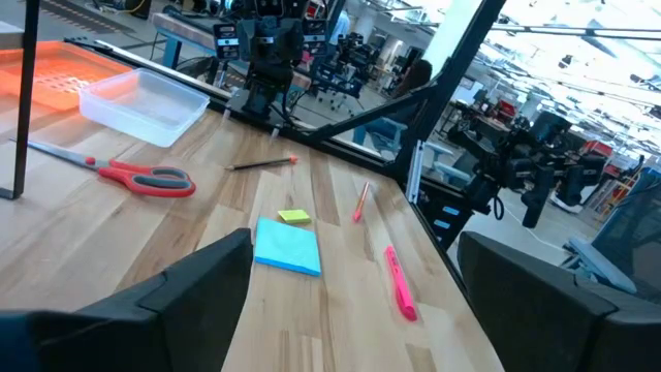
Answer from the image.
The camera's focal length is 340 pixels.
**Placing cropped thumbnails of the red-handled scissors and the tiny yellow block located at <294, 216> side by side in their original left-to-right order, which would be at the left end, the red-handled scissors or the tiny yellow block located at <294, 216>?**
The red-handled scissors

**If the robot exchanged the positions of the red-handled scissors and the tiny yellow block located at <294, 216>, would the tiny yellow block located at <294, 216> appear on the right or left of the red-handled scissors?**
Left

